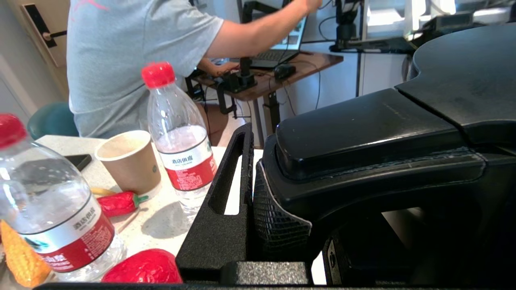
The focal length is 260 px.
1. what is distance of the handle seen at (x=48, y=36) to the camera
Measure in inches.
Roughly 62.8 in
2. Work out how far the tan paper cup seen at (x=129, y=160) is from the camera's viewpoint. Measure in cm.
Roughly 37.1 cm
